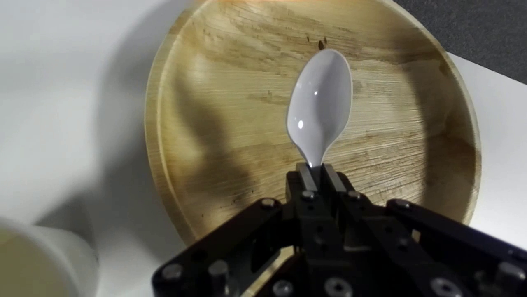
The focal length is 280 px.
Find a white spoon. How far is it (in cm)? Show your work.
Position in the image: (321, 97)
Edge pixels: (302, 155), (340, 52)
Span in the image = √((340 - 302)² + (155 - 52)²) = 110 px
Physical span ≈ 6.3 cm
Depth = focal length × physical span / span in the image = 280 × 6.3 / 110 = 16.0 cm
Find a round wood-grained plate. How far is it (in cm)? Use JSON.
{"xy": [387, 98], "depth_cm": 24.3}
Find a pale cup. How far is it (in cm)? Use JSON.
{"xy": [80, 264], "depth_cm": 14.5}
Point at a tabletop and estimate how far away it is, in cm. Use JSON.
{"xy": [49, 103], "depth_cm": 16.3}
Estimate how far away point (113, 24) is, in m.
0.184
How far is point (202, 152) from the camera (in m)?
0.181
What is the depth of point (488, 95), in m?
0.298
